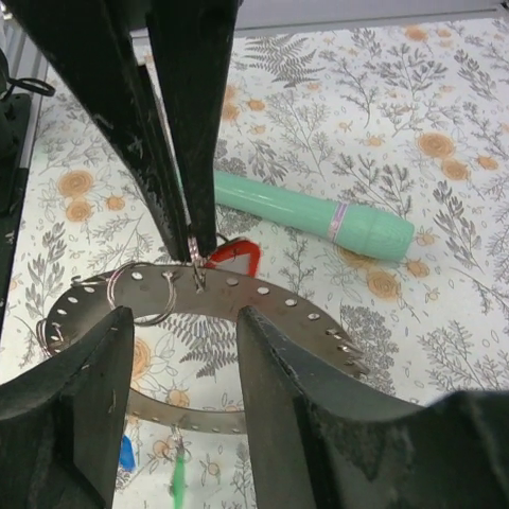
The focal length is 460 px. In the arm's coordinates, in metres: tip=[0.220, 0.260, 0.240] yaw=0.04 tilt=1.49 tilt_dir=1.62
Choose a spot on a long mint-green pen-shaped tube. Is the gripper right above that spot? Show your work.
Long mint-green pen-shaped tube: at (368, 230)
Going straight down, the gripper lands at: (202, 464)
Error right in the picture ~ 0.151 m
Error up in the picture ~ 0.183 m
Picture right, in the arm's axes = (cos(yaw), sin(yaw)) = (cos(0.04), sin(0.04)) = (0.999, 0.040)
Picture up, in the arm's axes = (-sin(yaw), cos(yaw)) = (-0.040, 0.999)
Move = error right * picture right + error up * picture up = 0.151 * (0.999, 0.040) + 0.183 * (-0.040, 0.999) = (0.144, 0.189) m
New position = tip + move = (0.220, 0.260) + (0.144, 0.189) = (0.364, 0.449) m
Length of the move = sqrt(0.144**2 + 0.189**2) = 0.238 m
Lined up (within 0.02 m)? 0.238 >= 0.02, so no
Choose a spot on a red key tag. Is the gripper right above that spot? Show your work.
Red key tag: at (237, 255)
Going straight down, the gripper lands at: (202, 464)
Error right in the picture ~ 0.018 m
Error up in the picture ~ 0.026 m
Picture right, in the arm's axes = (cos(yaw), sin(yaw)) = (cos(0.04), sin(0.04)) = (0.999, 0.040)
Picture up, in the arm's axes = (-sin(yaw), cos(yaw)) = (-0.040, 0.999)
Move = error right * picture right + error up * picture up = 0.018 * (0.999, 0.040) + 0.026 * (-0.040, 0.999) = (0.017, 0.027) m
New position = tip + move = (0.220, 0.260) + (0.017, 0.027) = (0.237, 0.287) m
Length of the move = sqrt(0.017**2 + 0.027**2) = 0.032 m
Lined up (within 0.02 m)? 0.032 >= 0.02, so no
